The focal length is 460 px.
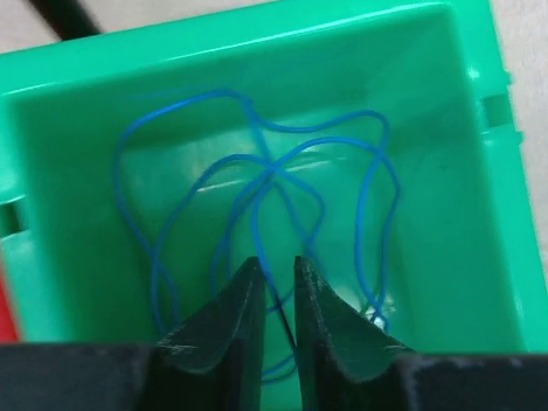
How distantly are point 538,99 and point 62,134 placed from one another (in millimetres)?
176

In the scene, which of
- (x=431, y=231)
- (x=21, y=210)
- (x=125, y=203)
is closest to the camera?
(x=21, y=210)

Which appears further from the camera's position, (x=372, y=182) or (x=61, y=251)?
(x=372, y=182)

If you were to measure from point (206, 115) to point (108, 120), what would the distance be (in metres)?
0.034

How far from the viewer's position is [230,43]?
0.102 metres

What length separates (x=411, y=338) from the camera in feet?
0.591

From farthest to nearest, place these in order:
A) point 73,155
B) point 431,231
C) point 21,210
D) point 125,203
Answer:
point 125,203 → point 431,231 → point 73,155 → point 21,210

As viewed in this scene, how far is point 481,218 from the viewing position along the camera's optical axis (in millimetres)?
114

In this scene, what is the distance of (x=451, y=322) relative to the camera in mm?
145

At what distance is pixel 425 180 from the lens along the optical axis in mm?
144

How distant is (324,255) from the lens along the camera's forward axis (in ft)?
0.588

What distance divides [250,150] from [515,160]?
97 millimetres

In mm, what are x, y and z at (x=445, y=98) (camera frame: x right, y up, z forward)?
(44, 27, 117)

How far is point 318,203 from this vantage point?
0.586 feet

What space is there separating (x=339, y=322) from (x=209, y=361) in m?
0.031

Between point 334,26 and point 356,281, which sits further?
point 356,281

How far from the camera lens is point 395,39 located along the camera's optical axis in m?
0.118

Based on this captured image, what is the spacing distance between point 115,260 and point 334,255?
8.2 cm

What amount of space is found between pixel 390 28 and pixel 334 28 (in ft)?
0.051

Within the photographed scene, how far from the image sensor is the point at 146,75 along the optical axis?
0.342 feet

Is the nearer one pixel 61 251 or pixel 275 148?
pixel 61 251

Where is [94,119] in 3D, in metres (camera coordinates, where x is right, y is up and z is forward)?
(-0.047, 0.022, 0.120)

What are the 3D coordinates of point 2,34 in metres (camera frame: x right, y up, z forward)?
(-0.103, 0.065, 0.177)
